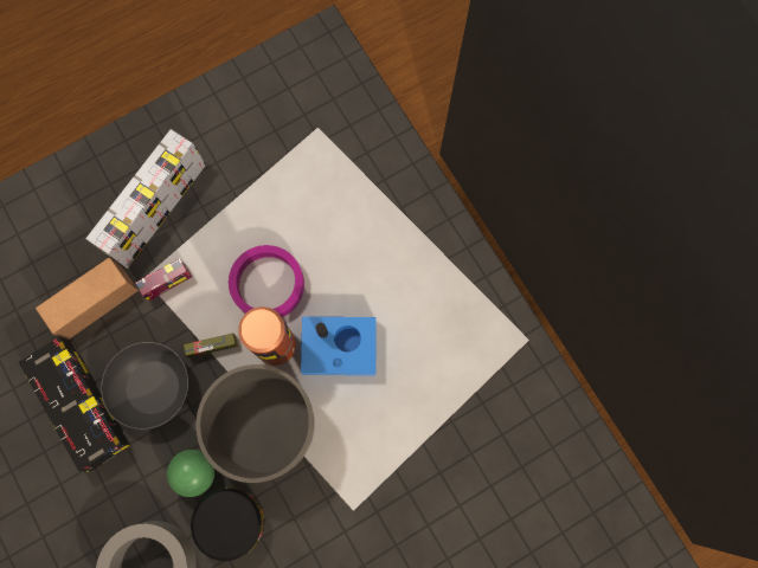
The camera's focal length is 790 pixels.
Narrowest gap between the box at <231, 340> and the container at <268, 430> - 4.3 centimetres
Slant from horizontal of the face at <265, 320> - 0°
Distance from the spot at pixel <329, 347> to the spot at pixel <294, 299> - 7.8 centimetres
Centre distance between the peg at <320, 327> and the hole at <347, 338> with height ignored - 3.2 centimetres
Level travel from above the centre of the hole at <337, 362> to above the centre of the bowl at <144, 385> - 24.0 centimetres
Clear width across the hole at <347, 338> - 3.4 centimetres
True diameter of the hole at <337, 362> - 1.2 centimetres
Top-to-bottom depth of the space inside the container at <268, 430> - 8.4 centimetres
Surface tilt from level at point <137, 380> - 0°
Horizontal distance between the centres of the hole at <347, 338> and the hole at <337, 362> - 3.3 centimetres
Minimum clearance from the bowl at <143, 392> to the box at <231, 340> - 0.7 centimetres
